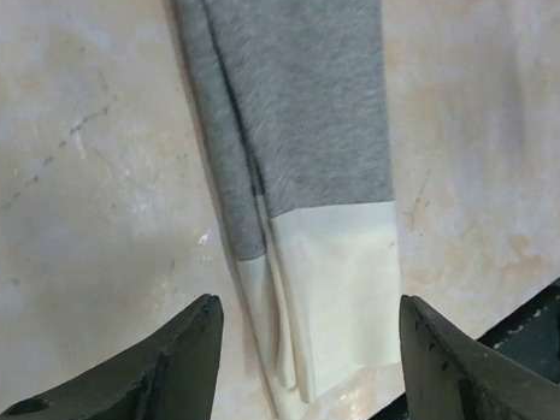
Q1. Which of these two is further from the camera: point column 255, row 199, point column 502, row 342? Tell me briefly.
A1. Probably point column 502, row 342.

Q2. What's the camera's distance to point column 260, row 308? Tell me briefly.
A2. 19.8 centimeters from the camera.

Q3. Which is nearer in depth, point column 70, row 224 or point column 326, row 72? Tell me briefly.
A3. point column 70, row 224

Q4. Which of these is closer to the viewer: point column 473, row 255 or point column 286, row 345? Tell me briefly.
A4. Point column 286, row 345, by the look of it.

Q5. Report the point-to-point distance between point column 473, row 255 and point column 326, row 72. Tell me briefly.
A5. About 15.2 centimeters apart.

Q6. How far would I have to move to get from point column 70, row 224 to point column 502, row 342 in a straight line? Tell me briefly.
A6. ~27.2 centimeters

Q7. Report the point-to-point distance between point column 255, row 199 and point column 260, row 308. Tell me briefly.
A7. Straight line: 4.2 centimeters.

